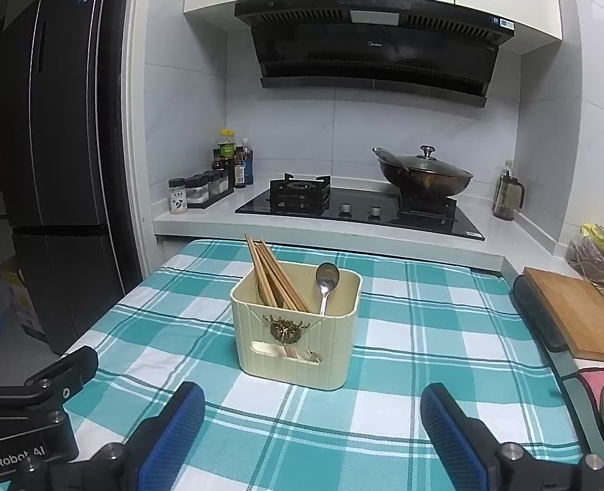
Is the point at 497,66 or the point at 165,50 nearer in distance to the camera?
the point at 165,50

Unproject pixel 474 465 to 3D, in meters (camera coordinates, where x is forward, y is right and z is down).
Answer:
(0.065, 0.050, 0.061)

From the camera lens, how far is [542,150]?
0.856 metres

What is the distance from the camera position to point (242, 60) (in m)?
1.231

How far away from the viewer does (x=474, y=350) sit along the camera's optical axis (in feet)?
1.522

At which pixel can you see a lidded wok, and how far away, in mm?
(423, 176), 879 mm

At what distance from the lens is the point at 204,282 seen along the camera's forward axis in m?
0.674

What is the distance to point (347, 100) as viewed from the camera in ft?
3.971

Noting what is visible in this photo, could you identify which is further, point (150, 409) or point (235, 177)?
point (235, 177)

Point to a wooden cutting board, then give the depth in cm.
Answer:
[581,316], 41.5 cm

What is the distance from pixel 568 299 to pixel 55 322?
1.970 meters

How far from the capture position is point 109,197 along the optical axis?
0.844 m

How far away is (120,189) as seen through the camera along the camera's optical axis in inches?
32.45

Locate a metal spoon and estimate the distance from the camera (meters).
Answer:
(327, 285), 0.461 meters

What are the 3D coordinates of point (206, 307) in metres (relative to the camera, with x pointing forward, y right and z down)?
(0.584, -0.183, 0.115)

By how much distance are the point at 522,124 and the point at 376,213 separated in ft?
2.624

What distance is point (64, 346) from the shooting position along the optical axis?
1.297m

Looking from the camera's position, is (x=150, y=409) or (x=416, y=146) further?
(x=416, y=146)

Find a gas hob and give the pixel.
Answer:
[358,207]

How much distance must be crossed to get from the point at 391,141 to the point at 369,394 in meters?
1.089

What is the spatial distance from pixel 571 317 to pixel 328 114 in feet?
3.711
